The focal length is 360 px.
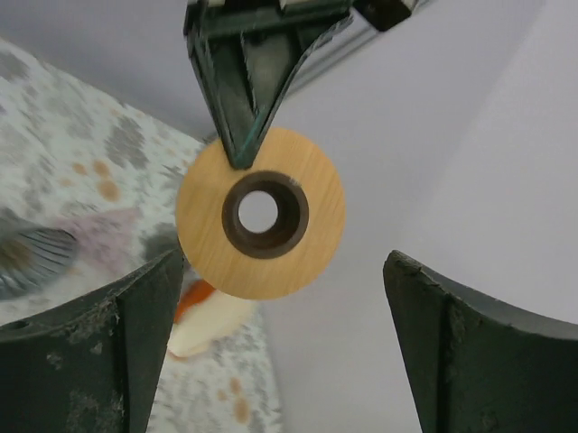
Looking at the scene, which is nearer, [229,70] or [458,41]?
[229,70]

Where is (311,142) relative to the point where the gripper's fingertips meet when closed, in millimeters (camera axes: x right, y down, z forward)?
(19, -70, 97)

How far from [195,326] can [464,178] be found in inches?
20.11

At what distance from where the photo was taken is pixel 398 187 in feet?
2.219

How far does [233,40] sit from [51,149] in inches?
17.78

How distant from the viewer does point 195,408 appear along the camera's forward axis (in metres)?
0.547

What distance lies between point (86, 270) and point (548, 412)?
544 mm

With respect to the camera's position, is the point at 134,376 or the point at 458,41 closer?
the point at 134,376

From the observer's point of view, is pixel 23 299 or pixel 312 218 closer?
pixel 312 218

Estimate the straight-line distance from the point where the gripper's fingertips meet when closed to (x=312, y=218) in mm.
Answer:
106

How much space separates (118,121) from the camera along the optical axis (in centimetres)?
66.0

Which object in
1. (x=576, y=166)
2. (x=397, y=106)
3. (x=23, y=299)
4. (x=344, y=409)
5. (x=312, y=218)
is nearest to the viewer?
(x=312, y=218)

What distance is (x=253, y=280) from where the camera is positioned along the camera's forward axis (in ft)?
0.804

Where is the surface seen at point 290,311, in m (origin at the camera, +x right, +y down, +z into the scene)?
(0.006, 0.199, 0.751)

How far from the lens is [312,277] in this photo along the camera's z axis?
10.07 inches

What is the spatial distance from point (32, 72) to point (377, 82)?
2.047 ft

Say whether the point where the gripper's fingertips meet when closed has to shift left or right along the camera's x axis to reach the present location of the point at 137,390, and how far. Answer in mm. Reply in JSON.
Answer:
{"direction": "left", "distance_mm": 42}

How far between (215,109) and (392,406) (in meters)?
0.596

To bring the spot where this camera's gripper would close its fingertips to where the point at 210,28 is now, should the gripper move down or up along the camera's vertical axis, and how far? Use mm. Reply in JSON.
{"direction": "up", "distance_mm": 124}

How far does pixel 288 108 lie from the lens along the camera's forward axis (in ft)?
2.816

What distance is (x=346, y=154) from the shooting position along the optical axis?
29.60 inches

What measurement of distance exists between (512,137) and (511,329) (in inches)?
24.94

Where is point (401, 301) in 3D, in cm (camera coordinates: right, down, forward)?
(4.2, 3.1, 12.9)

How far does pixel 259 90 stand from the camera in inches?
8.80

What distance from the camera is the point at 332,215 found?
0.256 metres

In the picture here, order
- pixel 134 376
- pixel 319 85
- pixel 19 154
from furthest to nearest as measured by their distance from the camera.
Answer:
1. pixel 319 85
2. pixel 19 154
3. pixel 134 376

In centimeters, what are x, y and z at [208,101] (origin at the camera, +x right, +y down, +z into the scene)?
(-5.1, -7.5, 22.8)
